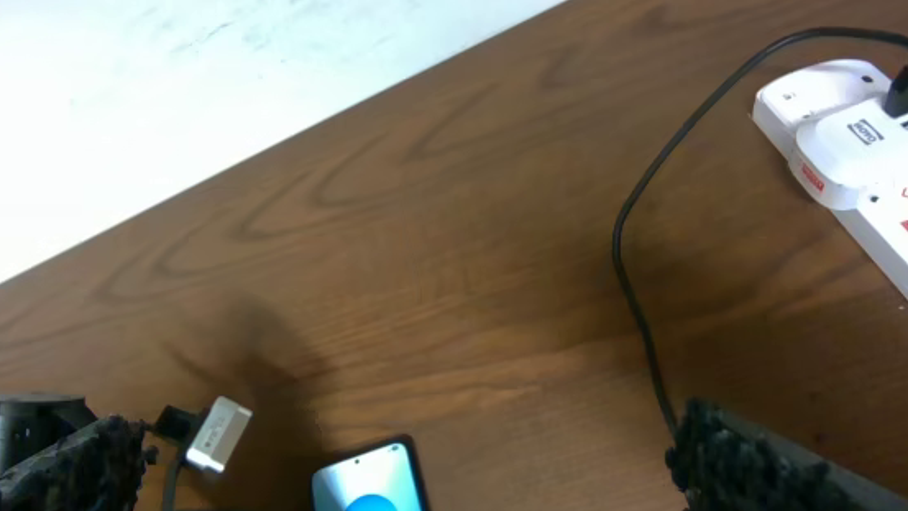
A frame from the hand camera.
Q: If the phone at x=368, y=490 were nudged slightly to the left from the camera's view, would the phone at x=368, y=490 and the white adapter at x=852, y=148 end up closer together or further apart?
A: Further apart.
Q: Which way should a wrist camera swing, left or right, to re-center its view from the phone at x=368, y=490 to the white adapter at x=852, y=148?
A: Right.
